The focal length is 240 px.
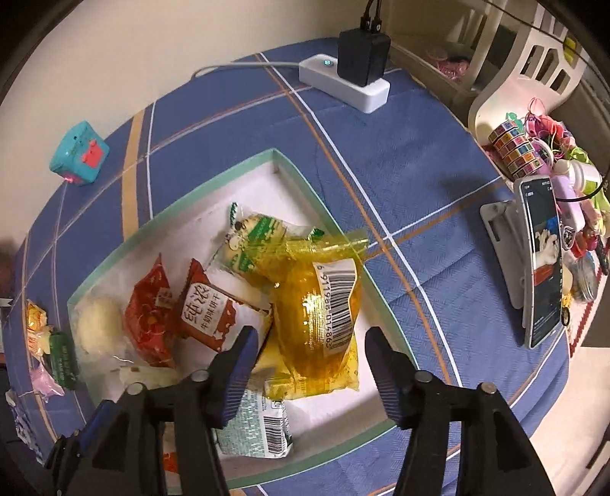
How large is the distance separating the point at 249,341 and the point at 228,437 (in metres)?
0.10

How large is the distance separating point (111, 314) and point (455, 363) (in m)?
0.32

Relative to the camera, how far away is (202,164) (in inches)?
8.38

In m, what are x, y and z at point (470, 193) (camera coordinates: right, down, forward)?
(0.170, -0.079, 0.196)

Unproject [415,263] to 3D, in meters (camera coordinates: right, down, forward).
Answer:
(0.089, -0.004, 0.181)

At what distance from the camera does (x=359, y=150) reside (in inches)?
8.21

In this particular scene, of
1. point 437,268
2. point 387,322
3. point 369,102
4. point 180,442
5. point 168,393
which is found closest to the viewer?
point 180,442

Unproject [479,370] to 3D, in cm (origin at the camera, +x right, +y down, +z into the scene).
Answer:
(15.4, 9.2, 15.6)

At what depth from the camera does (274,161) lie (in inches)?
7.45

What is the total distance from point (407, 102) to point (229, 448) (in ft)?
1.33

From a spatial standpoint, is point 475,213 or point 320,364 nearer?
point 320,364

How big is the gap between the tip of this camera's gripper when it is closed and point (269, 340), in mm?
39

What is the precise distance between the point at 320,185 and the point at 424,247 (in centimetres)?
10.6

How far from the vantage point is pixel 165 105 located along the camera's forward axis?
0.825ft

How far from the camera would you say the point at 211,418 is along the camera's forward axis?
0.201 feet

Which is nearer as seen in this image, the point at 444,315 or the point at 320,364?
the point at 320,364

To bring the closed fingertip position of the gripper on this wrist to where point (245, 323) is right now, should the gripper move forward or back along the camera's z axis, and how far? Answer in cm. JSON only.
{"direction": "forward", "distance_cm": 2.0}

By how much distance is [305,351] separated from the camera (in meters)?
0.12

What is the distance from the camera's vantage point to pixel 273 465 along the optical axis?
0.14 m

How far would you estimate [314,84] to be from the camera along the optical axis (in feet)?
0.76

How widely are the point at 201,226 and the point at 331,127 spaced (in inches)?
6.57

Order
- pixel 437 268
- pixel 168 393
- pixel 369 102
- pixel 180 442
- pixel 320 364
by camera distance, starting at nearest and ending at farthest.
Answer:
1. pixel 180 442
2. pixel 168 393
3. pixel 320 364
4. pixel 437 268
5. pixel 369 102

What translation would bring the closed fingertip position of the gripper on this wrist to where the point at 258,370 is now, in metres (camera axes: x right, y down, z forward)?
(-0.038, 0.039, 0.030)

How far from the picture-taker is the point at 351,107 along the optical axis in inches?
8.86

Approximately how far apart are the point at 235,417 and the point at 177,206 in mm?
175

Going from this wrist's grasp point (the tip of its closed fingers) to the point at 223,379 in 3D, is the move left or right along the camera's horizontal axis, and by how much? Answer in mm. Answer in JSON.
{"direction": "left", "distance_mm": 33}
